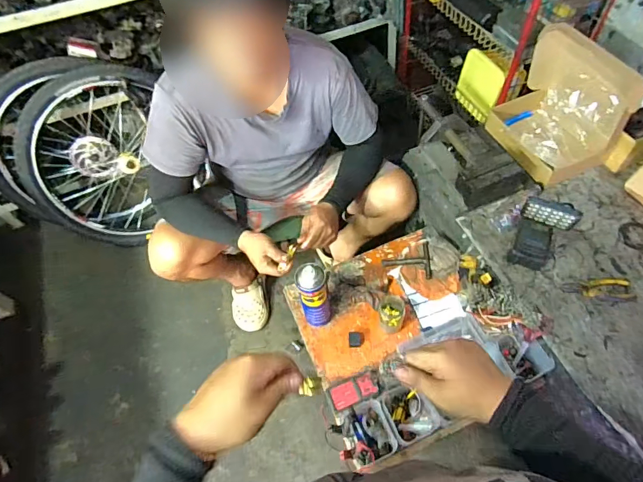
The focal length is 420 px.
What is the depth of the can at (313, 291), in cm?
92.0
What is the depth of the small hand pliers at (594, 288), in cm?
94.5
